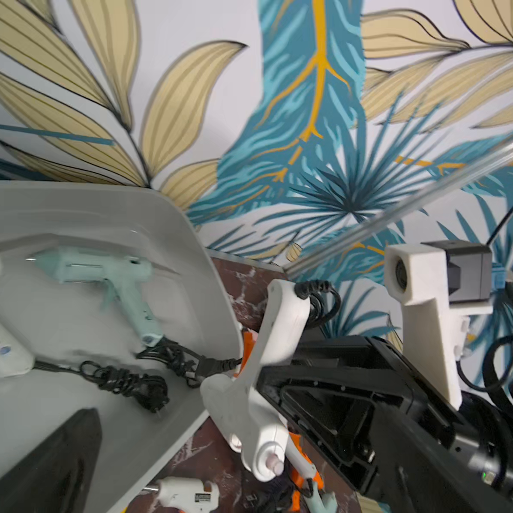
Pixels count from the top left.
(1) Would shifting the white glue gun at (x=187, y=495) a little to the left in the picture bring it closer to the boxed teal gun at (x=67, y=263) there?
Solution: Yes.
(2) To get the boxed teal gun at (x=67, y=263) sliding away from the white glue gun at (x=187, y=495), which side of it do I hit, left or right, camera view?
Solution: Right.
